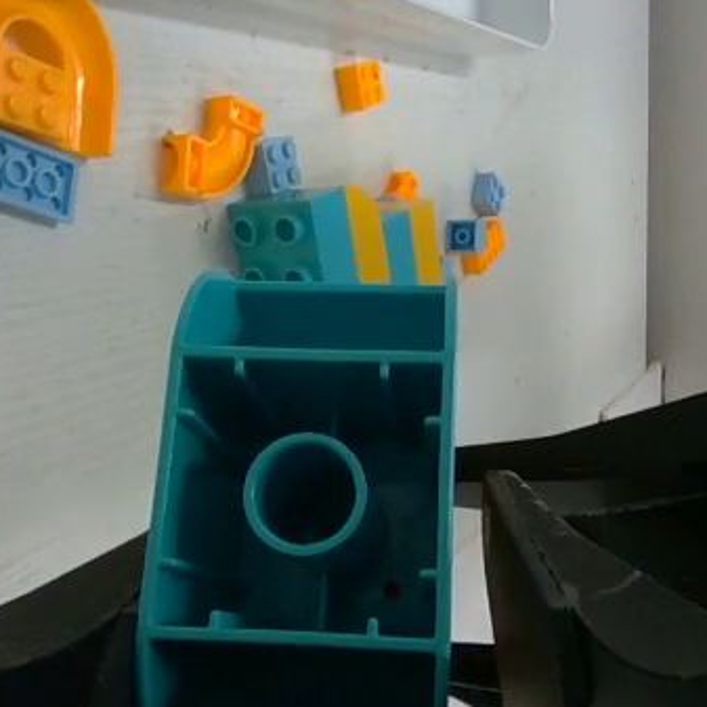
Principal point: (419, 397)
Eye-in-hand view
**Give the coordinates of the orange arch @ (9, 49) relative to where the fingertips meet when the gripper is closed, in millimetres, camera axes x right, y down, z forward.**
(-85, -94, 31)

